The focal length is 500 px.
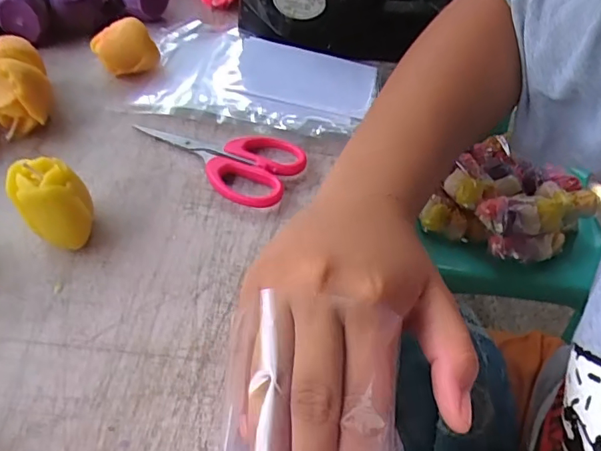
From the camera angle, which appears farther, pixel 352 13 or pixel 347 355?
pixel 352 13

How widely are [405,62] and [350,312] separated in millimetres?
197

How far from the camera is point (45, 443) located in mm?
200

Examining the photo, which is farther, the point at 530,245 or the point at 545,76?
the point at 530,245

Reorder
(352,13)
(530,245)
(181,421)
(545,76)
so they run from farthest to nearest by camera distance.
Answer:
(530,245) > (352,13) > (545,76) > (181,421)

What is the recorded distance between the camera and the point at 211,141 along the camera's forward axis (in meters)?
0.330

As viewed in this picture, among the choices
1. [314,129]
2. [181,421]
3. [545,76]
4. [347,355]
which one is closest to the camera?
[347,355]

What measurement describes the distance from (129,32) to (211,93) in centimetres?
7.2

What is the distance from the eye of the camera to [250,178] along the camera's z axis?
1.015 ft

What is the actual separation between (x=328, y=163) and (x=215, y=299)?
0.424 ft

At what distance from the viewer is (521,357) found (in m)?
0.431

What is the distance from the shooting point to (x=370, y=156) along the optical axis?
26.0 cm

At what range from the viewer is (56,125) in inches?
13.08

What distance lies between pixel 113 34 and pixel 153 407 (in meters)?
0.262

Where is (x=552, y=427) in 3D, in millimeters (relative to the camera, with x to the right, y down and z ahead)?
(174, 140, 337)

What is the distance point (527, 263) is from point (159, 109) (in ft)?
1.890

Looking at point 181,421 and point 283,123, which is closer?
point 181,421

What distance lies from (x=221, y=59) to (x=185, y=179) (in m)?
0.120

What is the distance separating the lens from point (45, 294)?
24.7 centimetres

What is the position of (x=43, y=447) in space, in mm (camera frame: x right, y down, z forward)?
(-99, 86, 199)

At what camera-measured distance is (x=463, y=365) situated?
193 millimetres

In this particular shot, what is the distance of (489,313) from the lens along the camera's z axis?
116.1 cm

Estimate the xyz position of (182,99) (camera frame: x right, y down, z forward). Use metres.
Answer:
(-0.080, -0.086, 0.343)
